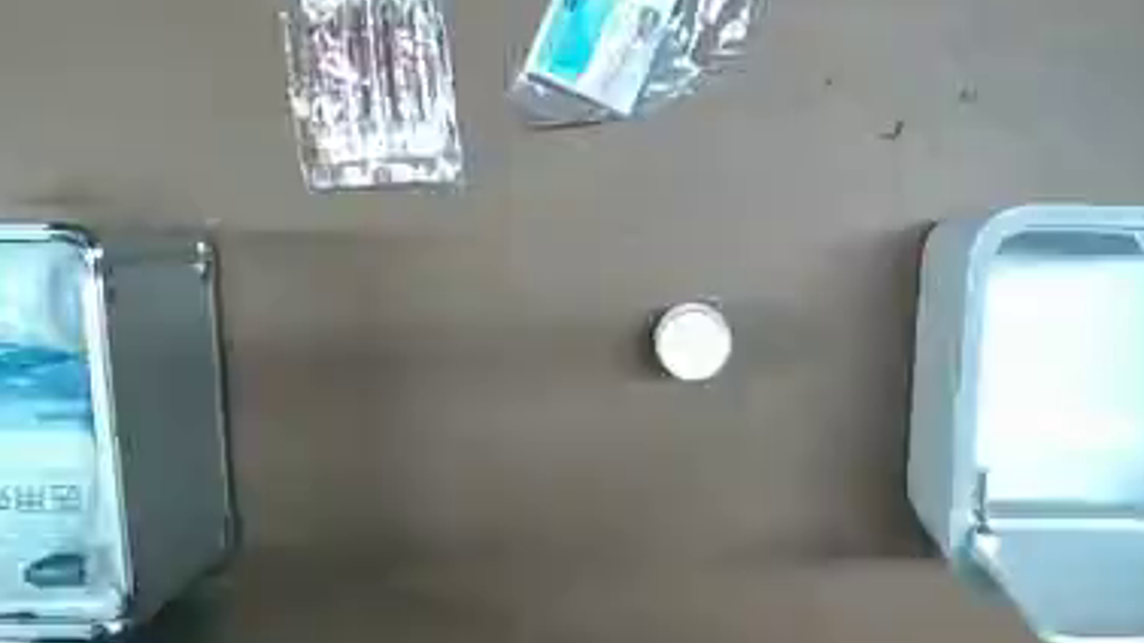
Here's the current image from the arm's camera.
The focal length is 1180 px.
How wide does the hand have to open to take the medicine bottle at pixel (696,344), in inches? roughly 1.3 inches
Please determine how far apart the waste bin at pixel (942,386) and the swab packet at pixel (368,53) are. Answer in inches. 11.6 inches or so.
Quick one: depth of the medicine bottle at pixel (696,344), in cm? Estimated at 49.4 centimeters.
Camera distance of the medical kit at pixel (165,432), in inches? That's 19.3 inches.
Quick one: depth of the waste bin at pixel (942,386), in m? The depth is 0.482 meters.
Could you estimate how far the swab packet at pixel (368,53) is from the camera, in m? Depth: 0.526 meters.
